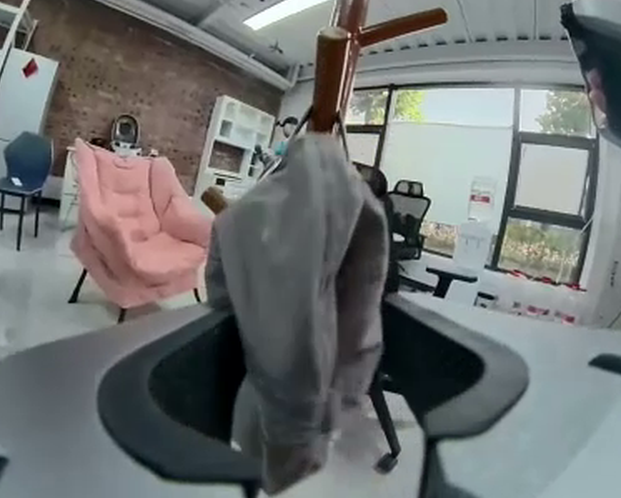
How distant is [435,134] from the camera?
273.7 cm

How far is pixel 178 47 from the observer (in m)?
2.418

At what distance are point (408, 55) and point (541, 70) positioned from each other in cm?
163.3

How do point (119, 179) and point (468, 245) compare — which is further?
point (468, 245)

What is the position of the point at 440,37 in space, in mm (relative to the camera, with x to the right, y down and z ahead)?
(1522, -2345, 1989)

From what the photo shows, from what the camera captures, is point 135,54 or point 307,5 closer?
point 307,5

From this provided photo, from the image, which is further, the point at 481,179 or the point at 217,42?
the point at 217,42

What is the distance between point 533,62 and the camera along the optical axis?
64.77 inches

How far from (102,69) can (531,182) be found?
5.204 meters

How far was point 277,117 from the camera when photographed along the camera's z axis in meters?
3.821

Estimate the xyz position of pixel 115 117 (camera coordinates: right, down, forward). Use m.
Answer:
(-2.390, -1.422, 2.311)

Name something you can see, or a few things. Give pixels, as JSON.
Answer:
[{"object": "gray jacket", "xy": [303, 288]}]

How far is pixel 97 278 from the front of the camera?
3.632 ft

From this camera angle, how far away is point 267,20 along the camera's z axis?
72.42 inches

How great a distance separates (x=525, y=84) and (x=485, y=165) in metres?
1.151

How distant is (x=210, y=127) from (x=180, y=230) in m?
2.370

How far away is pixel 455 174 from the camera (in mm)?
2694

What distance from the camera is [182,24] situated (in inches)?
80.71
